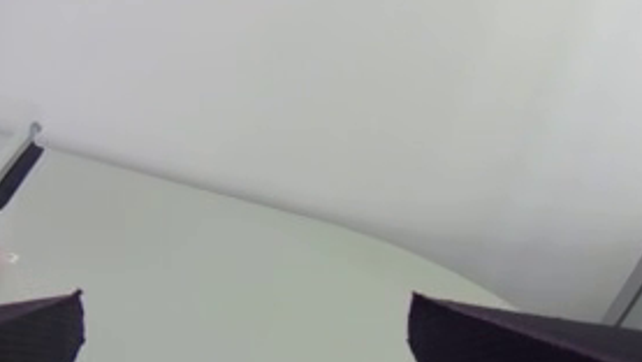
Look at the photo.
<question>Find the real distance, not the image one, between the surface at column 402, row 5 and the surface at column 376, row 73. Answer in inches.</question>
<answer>3.9 inches</answer>
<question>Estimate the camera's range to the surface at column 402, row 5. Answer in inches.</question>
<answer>26.4 inches</answer>
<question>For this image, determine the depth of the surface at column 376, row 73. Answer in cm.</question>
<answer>71.0 centimetres</answer>
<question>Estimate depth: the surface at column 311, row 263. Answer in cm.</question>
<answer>67.3 centimetres</answer>
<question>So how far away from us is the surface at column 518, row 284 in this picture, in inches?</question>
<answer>35.0 inches</answer>
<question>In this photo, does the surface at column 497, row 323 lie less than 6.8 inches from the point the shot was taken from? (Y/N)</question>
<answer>Y</answer>
